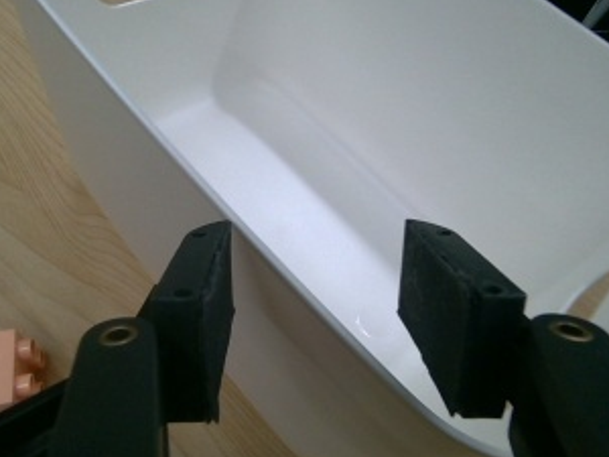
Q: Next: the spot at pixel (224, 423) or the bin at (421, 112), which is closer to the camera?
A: the spot at pixel (224, 423)
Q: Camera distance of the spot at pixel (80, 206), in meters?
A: roughly 0.253 meters
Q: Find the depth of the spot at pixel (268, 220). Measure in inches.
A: roughly 10.7 inches
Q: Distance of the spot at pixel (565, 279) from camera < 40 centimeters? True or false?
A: true
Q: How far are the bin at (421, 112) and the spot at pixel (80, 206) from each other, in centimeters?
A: roughly 21.1 centimeters
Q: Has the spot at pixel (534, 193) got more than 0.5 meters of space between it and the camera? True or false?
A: false
